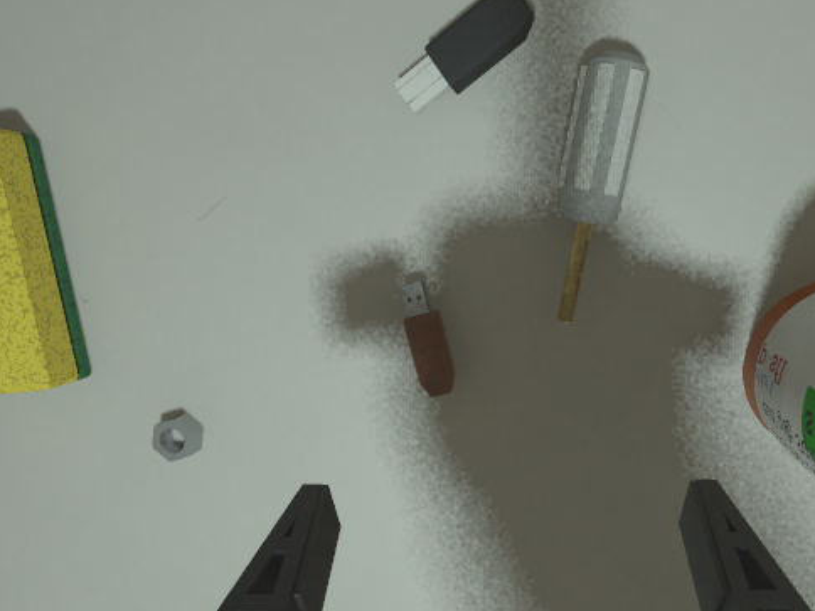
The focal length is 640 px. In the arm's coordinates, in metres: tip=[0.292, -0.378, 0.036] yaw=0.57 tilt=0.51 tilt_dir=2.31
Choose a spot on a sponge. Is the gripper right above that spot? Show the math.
Sponge: pixel (12, 271)
Where the gripper would land: (534, 381)
Gap right in the picture ≈ -0.185 m
Gap up in the picture ≈ 0.045 m
Picture right, in the arm's axes = (cos(yaw), sin(yaw)) = (cos(0.57), sin(0.57)) = (0.842, 0.540)
Picture up, in the arm's axes = (-sin(yaw), cos(yaw)) = (-0.540, 0.842)
Move = gap right * picture right + gap up * picture up = -0.185 * (0.842, 0.540) + 0.045 * (-0.540, 0.842) = (-0.180, -0.062) m
Target = tip + move = (0.292, -0.378) + (-0.180, -0.062) = (0.112, -0.440) m
Length of the move = sqrt((-0.180)^2 + (-0.062)^2) = 0.190 m
Lined up (within 0.02 m)? 0.190 >= 0.02, so no
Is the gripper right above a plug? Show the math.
Plug: pixel (428, 340)
Where the gripper would land: (534, 381)
Gap right in the picture ≈ -0.037 m
Gap up in the picture ≈ 0.018 m
Picture right, in the arm's axes = (cos(yaw), sin(yaw)) = (cos(0.57), sin(0.57)) = (0.842, 0.540)
Picture up, in the arm's axes = (-sin(yaw), cos(yaw)) = (-0.540, 0.842)
Move = gap right * picture right + gap up * picture up = -0.037 * (0.842, 0.540) + 0.018 * (-0.540, 0.842) = (-0.041, -0.005) m
Target = tip + move = (0.292, -0.378) + (-0.041, -0.005) = (0.251, -0.383) m
Length of the move = sqrt((-0.041)^2 + (-0.005)^2) = 0.041 m
Lined up (within 0.02 m)? 0.041 >= 0.02, so no
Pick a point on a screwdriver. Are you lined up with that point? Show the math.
Screwdriver: pixel (600, 154)
Where the gripper would land: (534, 381)
Gap right in the picture ≈ 0.022 m
Gap up in the picture ≈ 0.079 m
Picture right, in the arm's axes = (cos(yaw), sin(yaw)) = (cos(0.57), sin(0.57)) = (0.842, 0.540)
Picture up, in the arm's axes = (-sin(yaw), cos(yaw)) = (-0.540, 0.842)
Move = gap right * picture right + gap up * picture up = 0.022 * (0.842, 0.540) + 0.079 * (-0.540, 0.842) = (-0.024, 0.078) m
Target = tip + move = (0.292, -0.378) + (-0.024, 0.078) = (0.268, -0.300) m
Length of the move = sqrt((-0.024)^2 + 0.078^2) = 0.082 m
Lined up (within 0.02 m)? 0.082 >= 0.02, so no
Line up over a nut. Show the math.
Nut: pixel (170, 445)
Where the gripper would land: (534, 381)
Gap right in the picture ≈ -0.147 m
Gap up in the picture ≈ -0.027 m
Picture right, in the arm's axes = (cos(yaw), sin(yaw)) = (cos(0.57), sin(0.57)) = (0.842, 0.540)
Picture up, in the arm's axes = (-sin(yaw), cos(yaw)) = (-0.540, 0.842)
Move = gap right * picture right + gap up * picture up = -0.147 * (0.842, 0.540) + (-0.027) * (-0.540, 0.842) = (-0.109, -0.102) m
Target = tip + move = (0.292, -0.378) + (-0.109, -0.102) = (0.183, -0.480) m
Length of the move = sqrt((-0.109)^2 + (-0.102)^2) = 0.149 m
Lined up already (within 0.02 m)? 0.149 >= 0.02, so no
